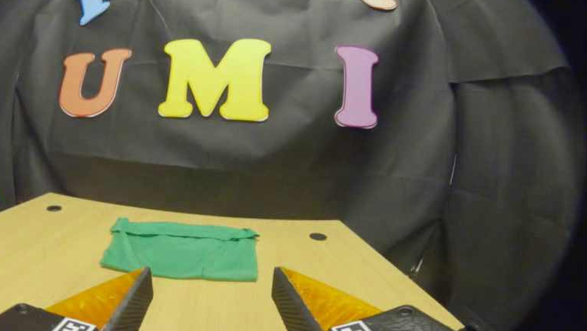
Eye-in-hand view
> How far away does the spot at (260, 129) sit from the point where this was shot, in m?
about 0.722 meters
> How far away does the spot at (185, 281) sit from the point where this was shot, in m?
about 0.396 meters
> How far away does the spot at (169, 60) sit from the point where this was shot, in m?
about 0.664 meters
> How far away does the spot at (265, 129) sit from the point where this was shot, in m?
about 0.724 meters
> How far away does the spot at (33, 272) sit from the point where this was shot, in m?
about 0.219 meters
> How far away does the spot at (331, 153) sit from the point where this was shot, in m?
about 0.778 meters
